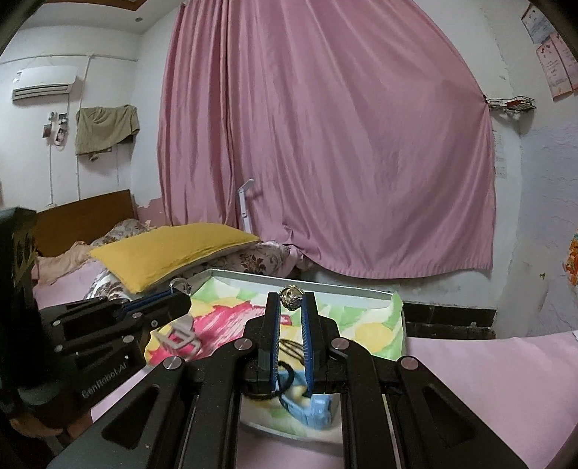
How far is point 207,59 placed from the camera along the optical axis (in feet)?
4.168

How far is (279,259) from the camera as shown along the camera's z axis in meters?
1.126

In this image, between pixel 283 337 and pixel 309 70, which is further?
pixel 309 70

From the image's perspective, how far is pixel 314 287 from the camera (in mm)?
368

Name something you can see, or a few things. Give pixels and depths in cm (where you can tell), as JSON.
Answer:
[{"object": "black hair tie", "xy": [285, 377]}, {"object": "tray", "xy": [304, 284]}, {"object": "pale grey buckle", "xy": [179, 335], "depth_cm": 24.4}, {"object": "small silver bead charm", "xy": [292, 297], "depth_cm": 12.5}]

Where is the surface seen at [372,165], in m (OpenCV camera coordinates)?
(0.443, -0.367, 1.126)

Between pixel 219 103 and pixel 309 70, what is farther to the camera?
pixel 219 103

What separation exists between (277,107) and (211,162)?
614mm

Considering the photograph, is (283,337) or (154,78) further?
(154,78)

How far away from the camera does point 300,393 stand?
16.8 cm

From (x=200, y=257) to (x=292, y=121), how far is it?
0.988 m

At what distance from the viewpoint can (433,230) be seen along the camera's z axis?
108.5 cm

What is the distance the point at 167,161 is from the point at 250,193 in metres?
0.903

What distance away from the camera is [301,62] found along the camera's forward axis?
3.591 ft

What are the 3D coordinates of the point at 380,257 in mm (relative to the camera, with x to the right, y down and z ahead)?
(532, 130, 1260)

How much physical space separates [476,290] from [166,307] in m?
1.587

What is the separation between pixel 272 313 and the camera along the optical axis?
0.098 m

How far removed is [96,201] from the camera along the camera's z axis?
1732mm
